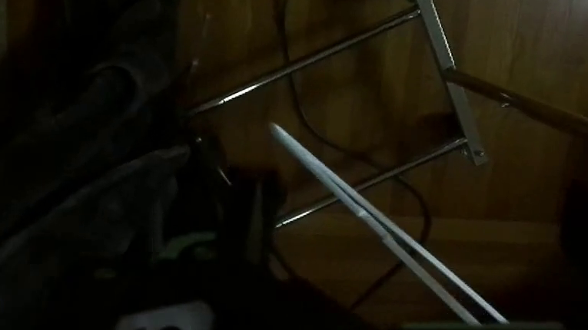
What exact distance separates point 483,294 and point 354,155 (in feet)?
1.402

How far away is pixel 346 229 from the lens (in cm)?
117.3

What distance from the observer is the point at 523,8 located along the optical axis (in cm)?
109.3

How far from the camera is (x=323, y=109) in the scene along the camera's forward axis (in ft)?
3.640

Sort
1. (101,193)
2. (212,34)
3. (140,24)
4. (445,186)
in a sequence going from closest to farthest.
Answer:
(101,193) → (140,24) → (212,34) → (445,186)

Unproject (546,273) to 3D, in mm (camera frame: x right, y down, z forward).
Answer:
(550, 236, 1230)

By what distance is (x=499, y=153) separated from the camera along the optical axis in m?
1.158

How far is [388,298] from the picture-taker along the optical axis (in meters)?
1.221

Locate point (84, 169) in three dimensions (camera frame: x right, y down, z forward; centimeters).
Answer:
(-22.1, 0.4, 60.1)

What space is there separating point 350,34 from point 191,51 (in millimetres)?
306

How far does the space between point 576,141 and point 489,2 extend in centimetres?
34.8

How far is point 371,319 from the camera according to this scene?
1230 millimetres

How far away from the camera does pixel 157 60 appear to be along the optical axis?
0.876 metres

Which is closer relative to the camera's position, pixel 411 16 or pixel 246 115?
pixel 411 16

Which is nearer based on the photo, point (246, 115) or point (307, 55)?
point (307, 55)

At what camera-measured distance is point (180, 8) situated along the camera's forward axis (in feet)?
3.380

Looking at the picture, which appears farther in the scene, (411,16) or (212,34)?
(212,34)

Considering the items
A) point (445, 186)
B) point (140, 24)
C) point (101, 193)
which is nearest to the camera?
point (101, 193)

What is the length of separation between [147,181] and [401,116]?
0.609 m

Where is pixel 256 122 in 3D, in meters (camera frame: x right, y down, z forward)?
(-0.074, -0.084, 1.105)

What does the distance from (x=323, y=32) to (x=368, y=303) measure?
581mm

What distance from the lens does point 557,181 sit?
3.877 feet

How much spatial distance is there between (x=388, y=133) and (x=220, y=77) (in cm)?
35.5
